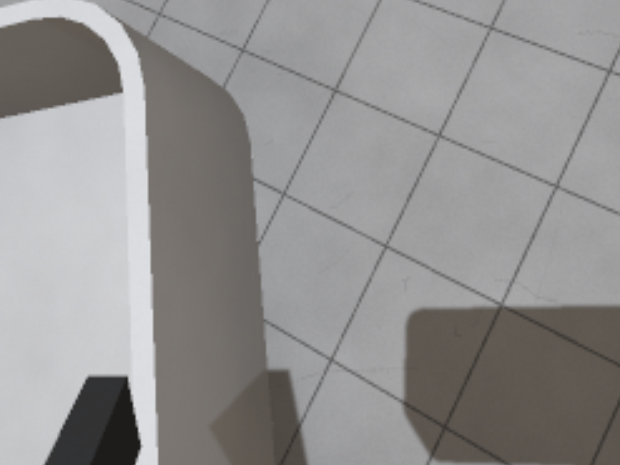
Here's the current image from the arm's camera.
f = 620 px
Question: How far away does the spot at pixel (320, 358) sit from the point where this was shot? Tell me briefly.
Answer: 19.9 centimetres or so.

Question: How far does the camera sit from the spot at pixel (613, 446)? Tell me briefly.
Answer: 17.1 centimetres.

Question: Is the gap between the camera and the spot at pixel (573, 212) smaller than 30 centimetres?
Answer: Yes.

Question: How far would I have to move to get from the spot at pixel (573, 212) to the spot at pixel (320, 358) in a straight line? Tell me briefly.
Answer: Straight line: 8.8 centimetres.

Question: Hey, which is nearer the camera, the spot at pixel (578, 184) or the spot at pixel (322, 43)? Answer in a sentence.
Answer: The spot at pixel (578, 184) is nearer.

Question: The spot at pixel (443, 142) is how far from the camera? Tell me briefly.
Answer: Roughly 19.1 centimetres from the viewpoint.

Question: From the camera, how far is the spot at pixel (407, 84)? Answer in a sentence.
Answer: Its depth is about 19.6 centimetres.

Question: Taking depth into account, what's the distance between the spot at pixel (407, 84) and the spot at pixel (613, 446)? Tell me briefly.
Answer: 11.9 centimetres or so.

